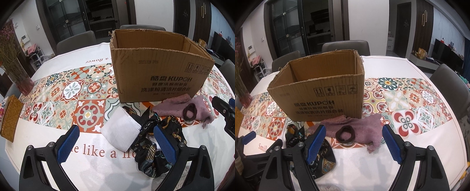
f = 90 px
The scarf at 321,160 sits 16cm from the camera.
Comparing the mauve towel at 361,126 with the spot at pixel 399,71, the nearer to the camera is the mauve towel at 361,126.
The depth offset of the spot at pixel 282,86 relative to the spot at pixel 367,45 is -46cm.
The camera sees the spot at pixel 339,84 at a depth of 16cm.
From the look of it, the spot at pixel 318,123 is 24cm from the camera.
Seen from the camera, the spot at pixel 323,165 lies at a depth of 15cm.
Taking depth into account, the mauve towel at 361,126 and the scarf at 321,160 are 13cm apart.
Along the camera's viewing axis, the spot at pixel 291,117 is 23cm out.
